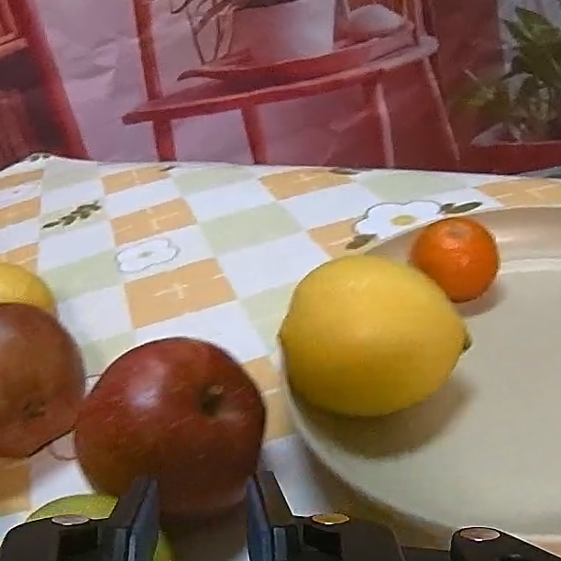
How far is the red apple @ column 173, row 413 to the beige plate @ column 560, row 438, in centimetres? 13.1
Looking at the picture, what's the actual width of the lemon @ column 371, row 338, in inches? 2.5
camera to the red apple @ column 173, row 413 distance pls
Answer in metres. 0.203
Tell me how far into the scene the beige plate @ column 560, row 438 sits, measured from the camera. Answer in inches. 8.2
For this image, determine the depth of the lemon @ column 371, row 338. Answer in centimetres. 22.3
